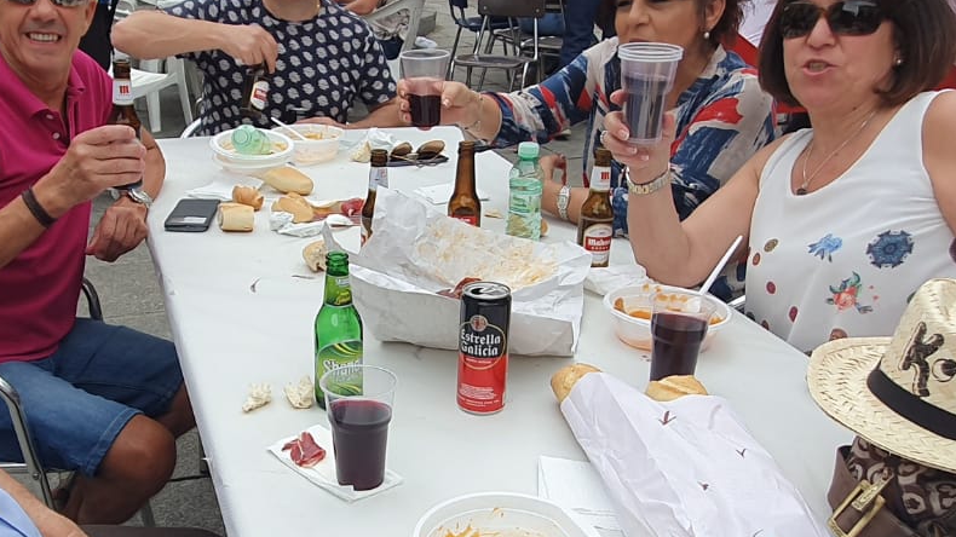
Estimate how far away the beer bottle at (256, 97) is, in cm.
363.1
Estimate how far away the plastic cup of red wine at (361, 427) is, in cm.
144.8
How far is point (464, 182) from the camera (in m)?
2.514
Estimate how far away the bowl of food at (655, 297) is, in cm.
203.7
